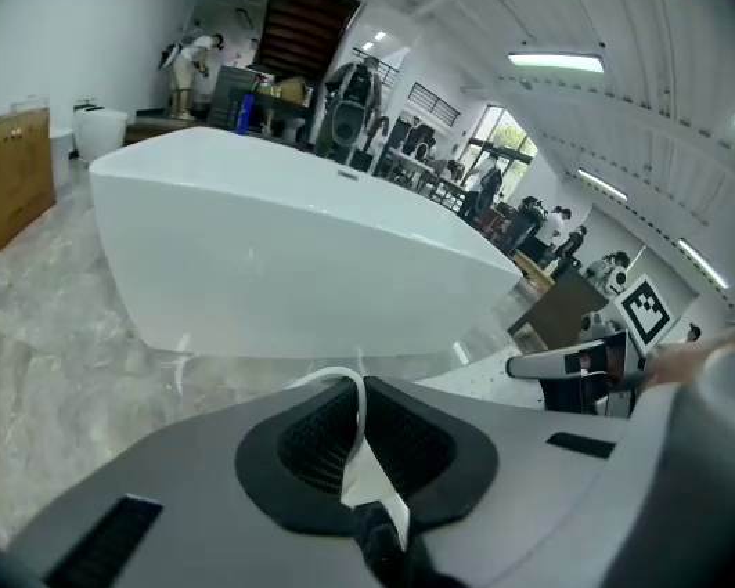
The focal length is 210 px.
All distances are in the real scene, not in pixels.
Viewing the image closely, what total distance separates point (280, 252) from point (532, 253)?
522.8 centimetres

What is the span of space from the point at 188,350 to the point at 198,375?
0.092 metres

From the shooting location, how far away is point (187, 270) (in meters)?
0.372

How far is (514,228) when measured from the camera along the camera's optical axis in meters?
3.791

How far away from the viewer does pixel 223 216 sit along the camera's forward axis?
324mm

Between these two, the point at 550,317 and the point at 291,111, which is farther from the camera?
the point at 291,111

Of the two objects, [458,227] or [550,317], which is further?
[550,317]

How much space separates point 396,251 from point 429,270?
0.148m

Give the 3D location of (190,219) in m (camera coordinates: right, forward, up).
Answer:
(-0.332, 0.303, 0.134)

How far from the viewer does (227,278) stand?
42.2cm

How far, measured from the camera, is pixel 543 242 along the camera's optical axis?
12.070ft

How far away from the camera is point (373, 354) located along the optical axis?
901 mm

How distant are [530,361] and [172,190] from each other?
57.5cm

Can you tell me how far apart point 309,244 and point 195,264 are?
0.257m

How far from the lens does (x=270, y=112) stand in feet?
6.437

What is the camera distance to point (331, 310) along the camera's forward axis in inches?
23.76

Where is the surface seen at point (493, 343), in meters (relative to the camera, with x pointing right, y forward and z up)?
(0.926, 1.421, -0.379)

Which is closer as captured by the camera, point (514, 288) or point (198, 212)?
point (198, 212)

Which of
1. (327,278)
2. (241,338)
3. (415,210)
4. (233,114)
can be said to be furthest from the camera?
(233,114)

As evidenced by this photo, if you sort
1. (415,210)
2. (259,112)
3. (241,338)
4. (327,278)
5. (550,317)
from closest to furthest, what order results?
1. (327,278)
2. (241,338)
3. (415,210)
4. (550,317)
5. (259,112)

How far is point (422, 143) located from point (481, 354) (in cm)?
358.9

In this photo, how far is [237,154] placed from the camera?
2.230 feet

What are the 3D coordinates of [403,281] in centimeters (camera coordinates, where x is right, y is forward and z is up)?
(10.4, 60.2, 3.5)
